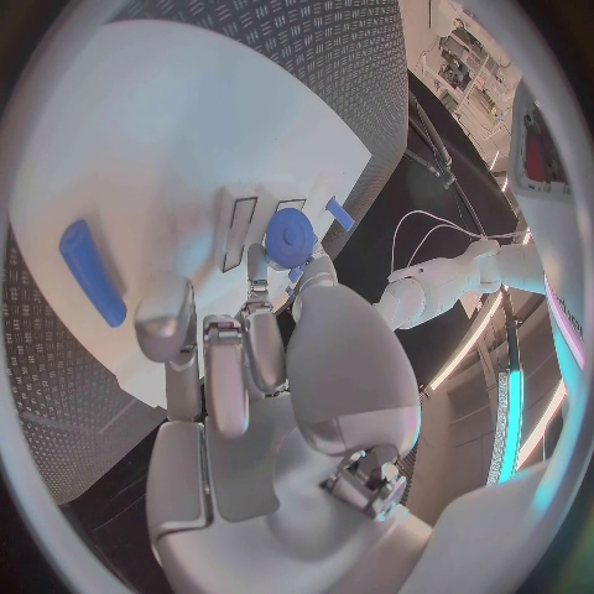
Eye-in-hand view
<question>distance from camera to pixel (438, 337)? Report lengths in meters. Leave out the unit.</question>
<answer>0.795</answer>
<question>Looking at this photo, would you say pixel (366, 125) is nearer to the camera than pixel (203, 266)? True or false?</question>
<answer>false</answer>
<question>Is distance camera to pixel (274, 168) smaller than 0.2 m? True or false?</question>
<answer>true</answer>
